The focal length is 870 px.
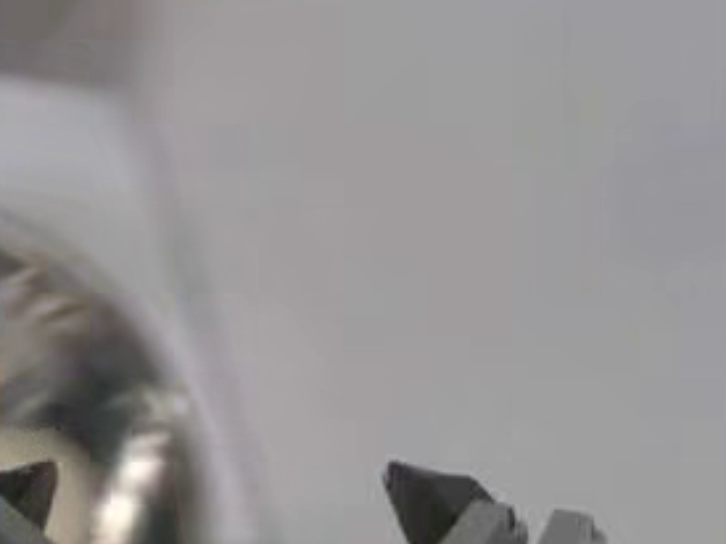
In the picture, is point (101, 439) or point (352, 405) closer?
point (101, 439)

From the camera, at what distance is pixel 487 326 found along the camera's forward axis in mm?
485

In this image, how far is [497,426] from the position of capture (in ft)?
1.557

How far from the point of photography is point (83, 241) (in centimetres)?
71.8

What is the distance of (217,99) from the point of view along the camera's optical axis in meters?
0.740

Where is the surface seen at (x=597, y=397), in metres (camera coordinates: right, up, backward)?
(0.105, -0.058, -0.429)

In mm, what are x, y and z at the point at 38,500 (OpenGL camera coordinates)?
(-76, -54, -192)

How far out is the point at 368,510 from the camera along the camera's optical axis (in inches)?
21.58

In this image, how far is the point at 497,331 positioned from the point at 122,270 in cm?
36.8

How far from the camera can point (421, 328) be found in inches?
20.62

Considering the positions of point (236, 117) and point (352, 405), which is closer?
point (352, 405)

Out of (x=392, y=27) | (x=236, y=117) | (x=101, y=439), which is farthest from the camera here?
(x=236, y=117)

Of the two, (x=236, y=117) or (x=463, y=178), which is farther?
(x=236, y=117)

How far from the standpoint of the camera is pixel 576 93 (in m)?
0.446

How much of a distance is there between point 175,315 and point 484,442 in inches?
13.09

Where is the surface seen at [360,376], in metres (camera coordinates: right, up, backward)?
(-0.004, -0.067, -0.566)

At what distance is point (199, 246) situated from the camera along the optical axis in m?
0.754

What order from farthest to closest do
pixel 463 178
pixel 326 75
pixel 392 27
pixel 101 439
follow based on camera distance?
pixel 326 75
pixel 392 27
pixel 463 178
pixel 101 439

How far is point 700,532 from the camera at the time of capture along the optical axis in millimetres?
390

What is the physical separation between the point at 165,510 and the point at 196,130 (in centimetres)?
46.8

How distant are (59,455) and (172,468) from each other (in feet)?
0.188

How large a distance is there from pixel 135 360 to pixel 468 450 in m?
0.196

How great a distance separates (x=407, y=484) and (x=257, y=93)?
51.3 centimetres
